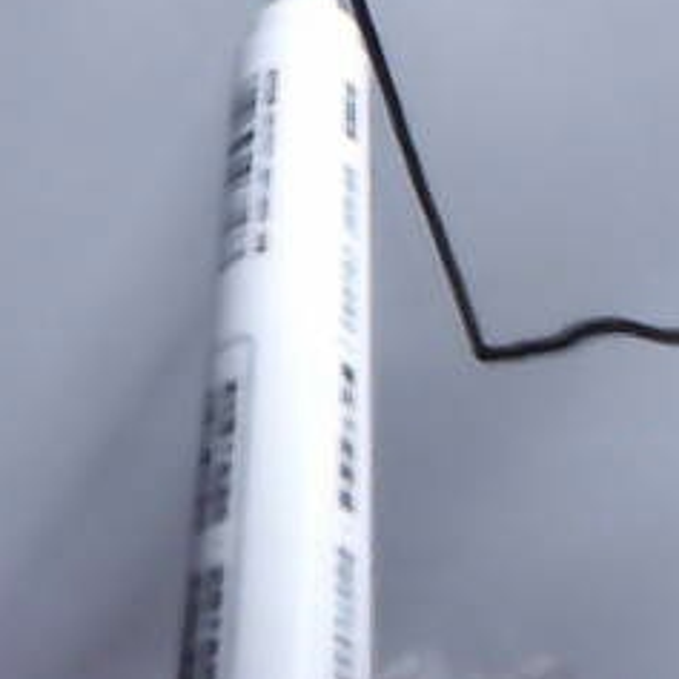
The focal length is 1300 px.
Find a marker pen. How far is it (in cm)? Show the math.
Location: (285, 465)
Opposite edges: (204, 414), (372, 433)
Span in the image = √((372 − 204)² + (433 − 414)²) = 169 px
Real span ≈ 1.4 cm
Distance from the camera = focal length × real span / span in the image = 1300 × 1.4 / 169 = 10.8 cm
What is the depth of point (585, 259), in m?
0.177
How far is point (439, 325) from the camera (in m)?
0.192
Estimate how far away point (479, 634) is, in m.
0.219
